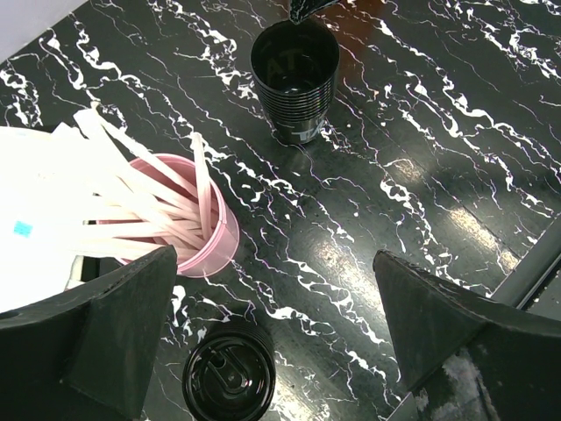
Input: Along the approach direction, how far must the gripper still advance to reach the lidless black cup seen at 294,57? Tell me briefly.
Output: That'd be 30 cm.
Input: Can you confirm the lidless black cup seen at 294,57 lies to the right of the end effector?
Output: Yep.
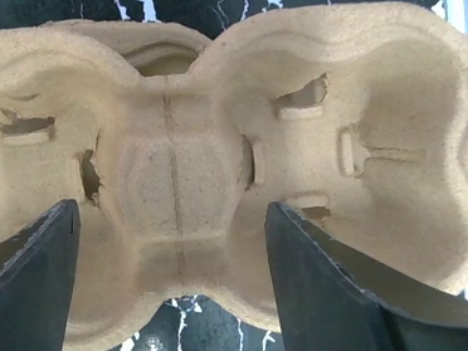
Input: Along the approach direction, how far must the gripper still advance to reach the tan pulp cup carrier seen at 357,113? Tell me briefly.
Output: That'd be 5 cm.
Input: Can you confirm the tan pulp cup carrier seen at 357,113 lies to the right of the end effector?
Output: Yep.
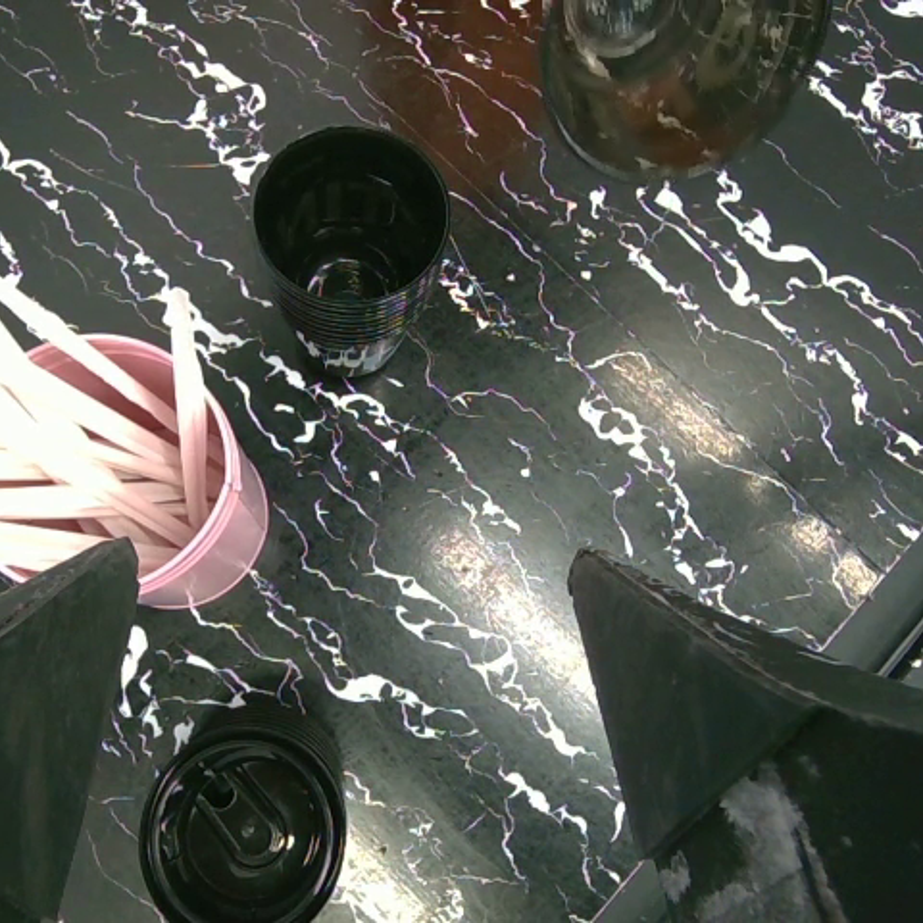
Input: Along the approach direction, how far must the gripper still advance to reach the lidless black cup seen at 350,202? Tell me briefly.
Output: That'd be 27 cm.
